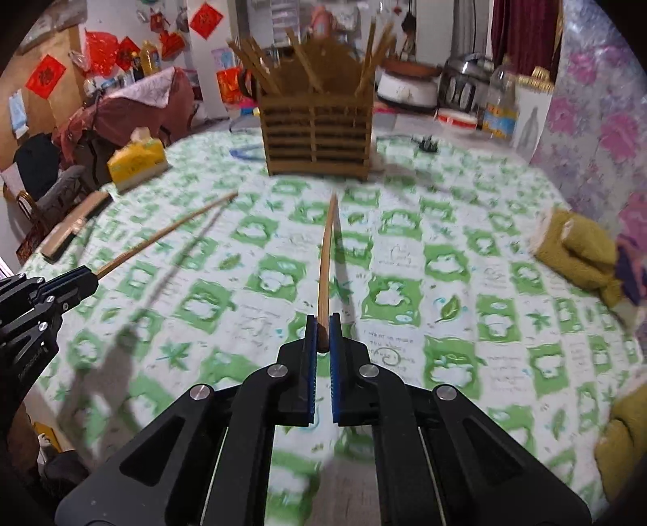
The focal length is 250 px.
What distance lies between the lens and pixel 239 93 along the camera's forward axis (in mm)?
1617

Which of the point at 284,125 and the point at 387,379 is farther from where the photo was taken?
the point at 284,125

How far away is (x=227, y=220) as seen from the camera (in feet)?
0.843

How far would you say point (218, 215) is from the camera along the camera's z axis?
10.44 inches

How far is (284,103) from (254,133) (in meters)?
0.308

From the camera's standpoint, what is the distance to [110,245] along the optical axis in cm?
23.1

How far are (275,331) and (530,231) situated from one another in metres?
0.320

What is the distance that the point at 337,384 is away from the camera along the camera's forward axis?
0.070 metres

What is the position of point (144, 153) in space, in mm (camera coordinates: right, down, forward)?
(-332, -196, 342)

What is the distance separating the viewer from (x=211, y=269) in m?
0.204

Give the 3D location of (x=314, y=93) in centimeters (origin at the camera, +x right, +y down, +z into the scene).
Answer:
(-1.1, -19.5, 24.7)

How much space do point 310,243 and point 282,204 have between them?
7.8 centimetres

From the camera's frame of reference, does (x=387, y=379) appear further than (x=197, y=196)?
No

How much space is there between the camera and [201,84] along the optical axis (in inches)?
75.96

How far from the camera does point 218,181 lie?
12.92 inches

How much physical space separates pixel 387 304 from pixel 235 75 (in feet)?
7.063

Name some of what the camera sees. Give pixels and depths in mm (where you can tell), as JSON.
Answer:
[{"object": "olive cloth", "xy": [578, 251]}, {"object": "holder", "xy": [318, 138], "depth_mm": 290}]

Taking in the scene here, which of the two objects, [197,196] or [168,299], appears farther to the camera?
[197,196]
